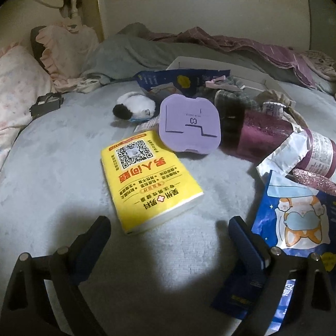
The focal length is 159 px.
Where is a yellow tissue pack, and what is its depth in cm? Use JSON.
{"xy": [149, 181], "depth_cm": 12.0}
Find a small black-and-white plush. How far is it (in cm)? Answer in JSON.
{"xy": [136, 105], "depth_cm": 19.4}
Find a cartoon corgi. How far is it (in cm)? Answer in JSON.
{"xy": [296, 219], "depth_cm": 8.8}
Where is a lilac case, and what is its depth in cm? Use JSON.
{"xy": [189, 124], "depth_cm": 14.5}
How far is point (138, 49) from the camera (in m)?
0.351
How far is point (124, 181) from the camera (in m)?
0.122
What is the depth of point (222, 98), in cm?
15.5
